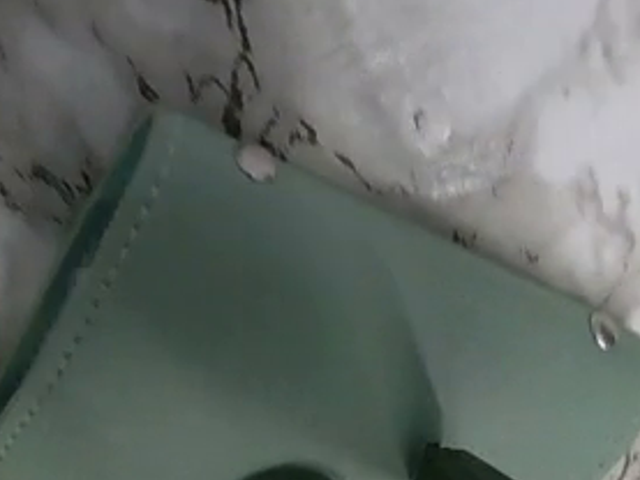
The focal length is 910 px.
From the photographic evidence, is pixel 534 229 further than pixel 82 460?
Yes

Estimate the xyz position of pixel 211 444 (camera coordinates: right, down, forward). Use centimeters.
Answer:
(-1.7, 3.2, 14.1)

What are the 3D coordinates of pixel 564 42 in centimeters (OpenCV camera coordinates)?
(3.5, -2.8, 13.9)

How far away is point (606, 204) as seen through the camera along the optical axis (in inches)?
6.24

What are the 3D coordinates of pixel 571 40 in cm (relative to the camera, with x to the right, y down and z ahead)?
(3.6, -2.8, 13.9)

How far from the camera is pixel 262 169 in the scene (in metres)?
0.126

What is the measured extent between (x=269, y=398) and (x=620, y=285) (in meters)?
0.070

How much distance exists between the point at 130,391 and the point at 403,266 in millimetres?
45

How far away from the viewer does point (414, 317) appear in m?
0.143

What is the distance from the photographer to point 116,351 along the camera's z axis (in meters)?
0.128

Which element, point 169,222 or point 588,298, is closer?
point 169,222

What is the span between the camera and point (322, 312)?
13.7 cm

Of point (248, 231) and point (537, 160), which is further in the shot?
point (537, 160)

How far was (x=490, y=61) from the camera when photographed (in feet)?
0.453

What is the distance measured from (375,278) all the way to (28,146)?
54 mm

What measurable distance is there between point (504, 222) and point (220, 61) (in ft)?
0.186

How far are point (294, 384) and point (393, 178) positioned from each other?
0.035 meters

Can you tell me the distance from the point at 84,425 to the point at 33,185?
3.7 centimetres

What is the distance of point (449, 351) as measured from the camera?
14.8 centimetres

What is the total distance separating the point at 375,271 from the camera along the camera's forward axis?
138mm

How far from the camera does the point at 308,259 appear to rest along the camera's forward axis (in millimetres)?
132
